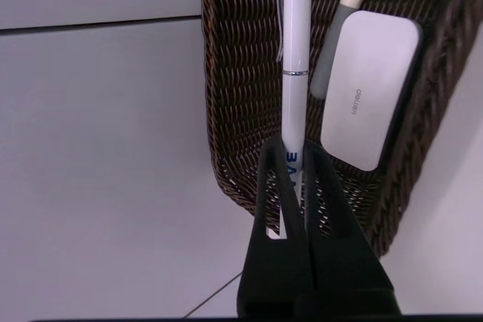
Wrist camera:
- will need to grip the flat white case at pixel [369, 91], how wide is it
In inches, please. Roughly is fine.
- 2 in
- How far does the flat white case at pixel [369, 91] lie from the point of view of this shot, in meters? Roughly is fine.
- 0.23 m
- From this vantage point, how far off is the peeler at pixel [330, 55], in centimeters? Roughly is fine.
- 25 cm
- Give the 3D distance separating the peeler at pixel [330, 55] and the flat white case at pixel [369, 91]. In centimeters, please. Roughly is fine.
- 5 cm
